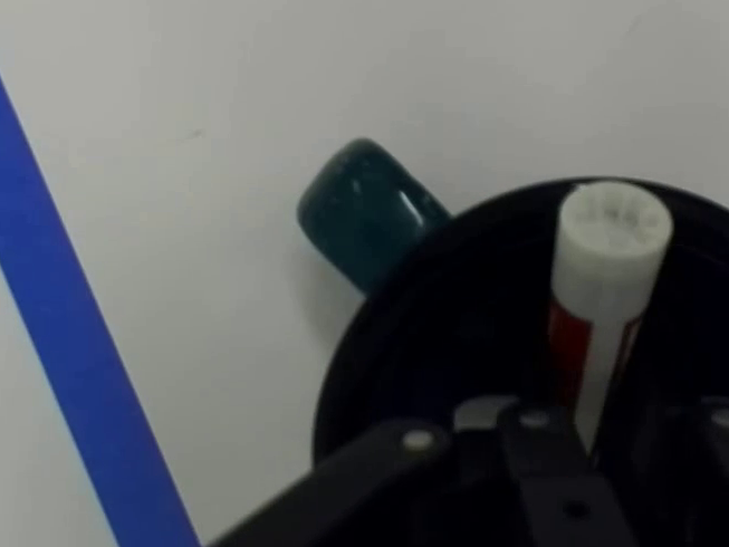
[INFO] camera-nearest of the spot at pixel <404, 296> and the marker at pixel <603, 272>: the marker at pixel <603, 272>
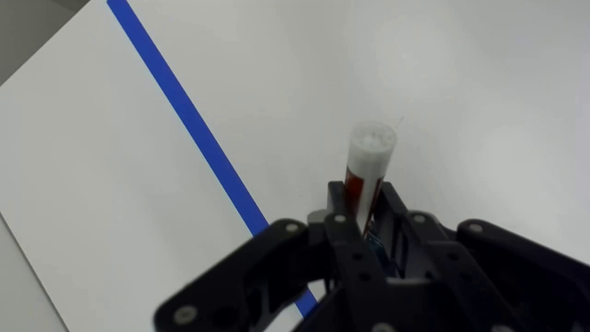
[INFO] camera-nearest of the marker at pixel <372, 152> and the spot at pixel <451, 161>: the marker at pixel <372, 152>
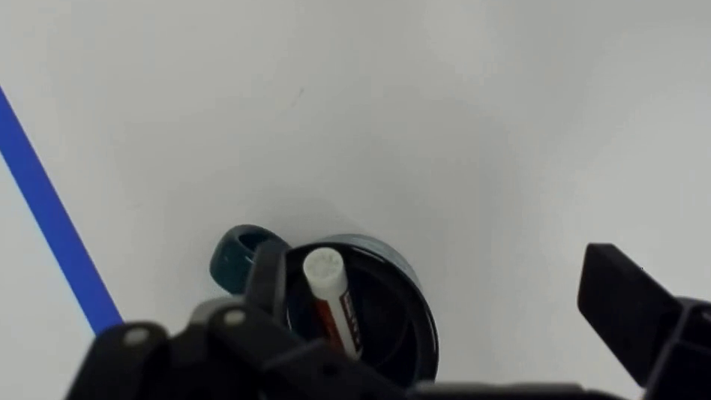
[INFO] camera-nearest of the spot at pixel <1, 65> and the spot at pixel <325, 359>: the spot at pixel <325, 359>
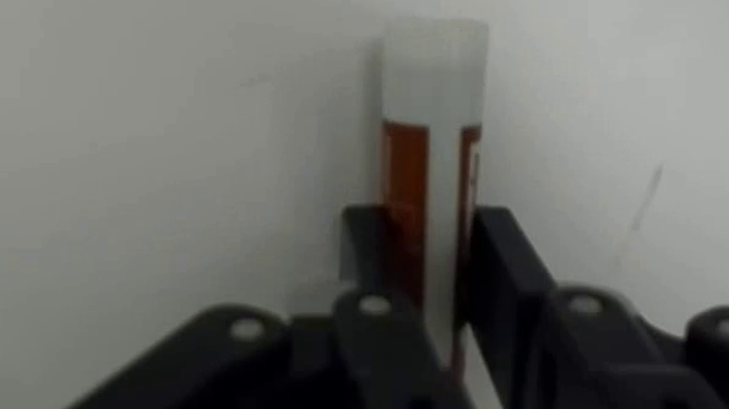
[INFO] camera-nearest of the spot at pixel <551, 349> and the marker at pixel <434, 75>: the spot at pixel <551, 349>
